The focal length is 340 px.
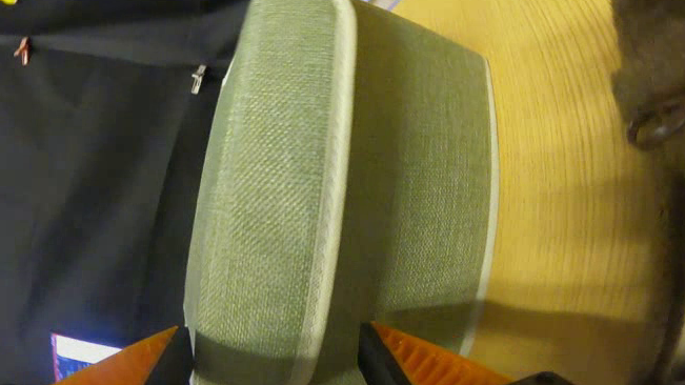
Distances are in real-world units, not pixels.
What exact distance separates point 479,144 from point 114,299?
103.5 centimetres

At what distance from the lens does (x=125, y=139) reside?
2.926ft

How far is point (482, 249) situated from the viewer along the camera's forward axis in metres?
0.201

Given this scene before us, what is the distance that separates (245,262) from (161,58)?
1.115m

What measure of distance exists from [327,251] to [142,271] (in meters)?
0.948

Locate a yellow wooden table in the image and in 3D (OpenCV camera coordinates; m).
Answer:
[541,220], at (0.118, 0.018, 0.178)

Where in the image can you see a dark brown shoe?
(683, 78)

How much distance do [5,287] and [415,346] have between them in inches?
47.63

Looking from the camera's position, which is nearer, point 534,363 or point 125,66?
point 534,363

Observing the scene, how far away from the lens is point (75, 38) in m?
0.795

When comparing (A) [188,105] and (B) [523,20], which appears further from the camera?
(A) [188,105]

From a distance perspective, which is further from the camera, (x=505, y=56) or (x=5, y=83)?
(x=5, y=83)

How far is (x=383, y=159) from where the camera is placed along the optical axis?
6.77 inches

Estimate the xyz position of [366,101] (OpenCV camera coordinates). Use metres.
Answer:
(0.014, -0.053, 0.170)

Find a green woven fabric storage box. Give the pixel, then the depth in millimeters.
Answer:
[330,188], 138 millimeters

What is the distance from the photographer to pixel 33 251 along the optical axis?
2.345 ft

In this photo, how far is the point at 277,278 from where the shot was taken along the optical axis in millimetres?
129

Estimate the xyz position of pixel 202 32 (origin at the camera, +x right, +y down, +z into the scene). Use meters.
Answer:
(-0.406, -0.572, 0.890)

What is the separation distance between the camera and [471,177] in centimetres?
20.2

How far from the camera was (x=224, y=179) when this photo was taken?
0.420ft
